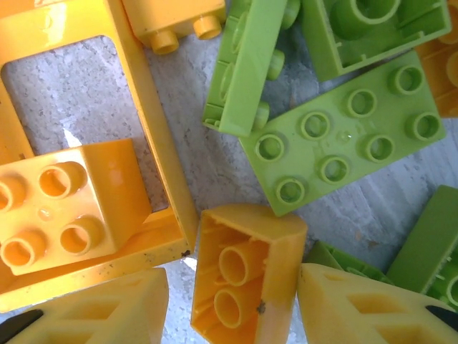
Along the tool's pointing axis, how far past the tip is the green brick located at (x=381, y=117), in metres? 0.021 m
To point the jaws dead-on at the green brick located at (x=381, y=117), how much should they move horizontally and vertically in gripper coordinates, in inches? 1.9 in to the right / 1.9 in up
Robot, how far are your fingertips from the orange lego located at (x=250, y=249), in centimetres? 1.2 cm
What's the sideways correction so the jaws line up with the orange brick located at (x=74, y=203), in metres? 0.044 m to the left
